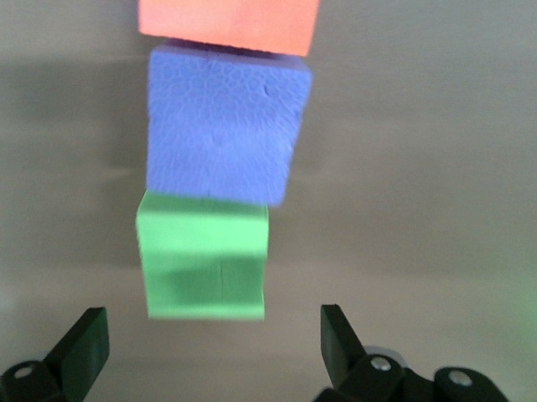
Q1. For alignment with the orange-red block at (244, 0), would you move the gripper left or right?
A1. To bring the tool in line with the orange-red block at (244, 0), nudge it right.

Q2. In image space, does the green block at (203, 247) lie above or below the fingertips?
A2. The green block at (203, 247) appears above the fingertips in the shot.

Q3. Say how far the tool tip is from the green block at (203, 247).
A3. The Euclidean distance from the gripper fingertips to the green block at (203, 247) is 3.3 cm.

